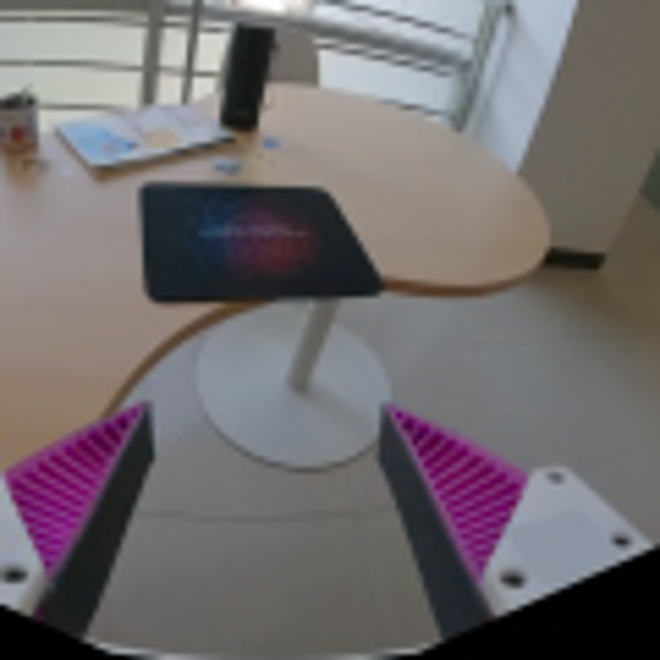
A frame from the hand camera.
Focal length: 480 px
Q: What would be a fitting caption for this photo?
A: Gripper approaching a curved tabletop
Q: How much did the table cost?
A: The photo can't tell us what the table cost.
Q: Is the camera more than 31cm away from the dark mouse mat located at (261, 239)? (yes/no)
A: yes
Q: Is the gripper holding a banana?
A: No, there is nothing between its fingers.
